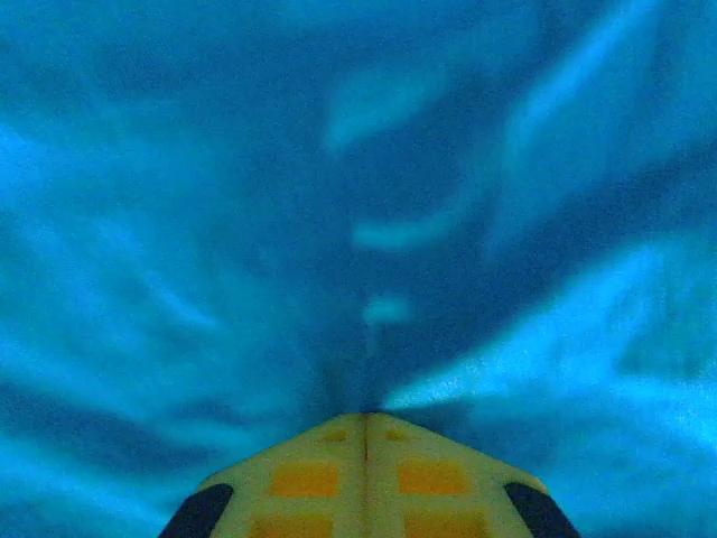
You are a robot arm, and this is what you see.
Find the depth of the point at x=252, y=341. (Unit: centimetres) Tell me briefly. From the viewpoint of this photo, the point at x=252, y=341 is 8.9 centimetres away.
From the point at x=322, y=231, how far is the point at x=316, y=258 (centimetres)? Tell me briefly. The distance separating the point at x=322, y=231 and the point at x=316, y=258 is roughly 0.5 centimetres.
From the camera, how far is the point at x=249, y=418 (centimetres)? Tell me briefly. The camera is separated from the point at x=249, y=418 by 9.4 centimetres.
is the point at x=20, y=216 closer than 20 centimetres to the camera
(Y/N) Y
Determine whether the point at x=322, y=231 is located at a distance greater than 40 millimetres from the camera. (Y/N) Y
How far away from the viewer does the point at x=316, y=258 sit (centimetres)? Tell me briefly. In camera coordinates, the point at x=316, y=258 has a depth of 8.3 centimetres.
